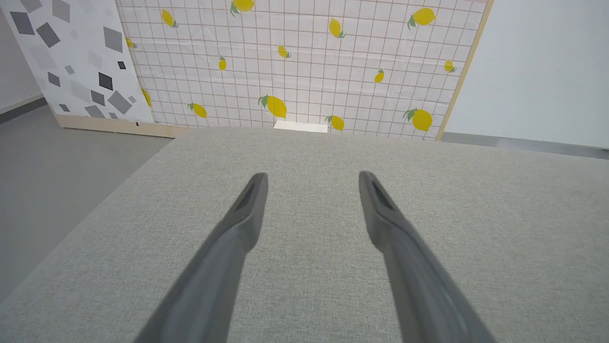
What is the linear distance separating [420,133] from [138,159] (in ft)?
4.00

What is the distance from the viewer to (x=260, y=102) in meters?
0.96

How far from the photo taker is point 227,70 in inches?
35.41

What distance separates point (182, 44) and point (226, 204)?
82.8 cm

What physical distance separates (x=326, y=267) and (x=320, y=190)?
4.34 inches

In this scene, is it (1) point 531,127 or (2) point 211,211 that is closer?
(2) point 211,211

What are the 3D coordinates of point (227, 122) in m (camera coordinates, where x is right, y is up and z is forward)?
(-0.337, 0.180, 1.032)

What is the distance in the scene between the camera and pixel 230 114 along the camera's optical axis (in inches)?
39.80

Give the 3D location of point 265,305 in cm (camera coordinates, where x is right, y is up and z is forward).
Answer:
(-3.3, -12.5, 20.0)

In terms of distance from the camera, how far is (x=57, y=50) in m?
0.91

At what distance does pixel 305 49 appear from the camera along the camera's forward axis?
82.8 centimetres

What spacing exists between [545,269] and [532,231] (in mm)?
54

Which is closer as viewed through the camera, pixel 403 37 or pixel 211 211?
pixel 211 211

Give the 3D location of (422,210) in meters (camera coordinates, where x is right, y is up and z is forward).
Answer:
(0.151, -0.060, 0.291)

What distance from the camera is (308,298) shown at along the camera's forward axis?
205 mm

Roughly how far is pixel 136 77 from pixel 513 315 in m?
1.26

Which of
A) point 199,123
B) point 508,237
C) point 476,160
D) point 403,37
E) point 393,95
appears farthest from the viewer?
point 199,123

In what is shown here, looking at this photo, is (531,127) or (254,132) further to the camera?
(531,127)

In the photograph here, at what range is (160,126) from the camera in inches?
42.79

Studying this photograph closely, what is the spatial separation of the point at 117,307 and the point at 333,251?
20.9 cm

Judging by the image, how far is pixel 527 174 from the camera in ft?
1.21

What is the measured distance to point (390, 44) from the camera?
792 mm

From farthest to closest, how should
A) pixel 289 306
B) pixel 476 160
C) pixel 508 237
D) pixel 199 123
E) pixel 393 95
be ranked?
pixel 199 123
pixel 393 95
pixel 476 160
pixel 508 237
pixel 289 306
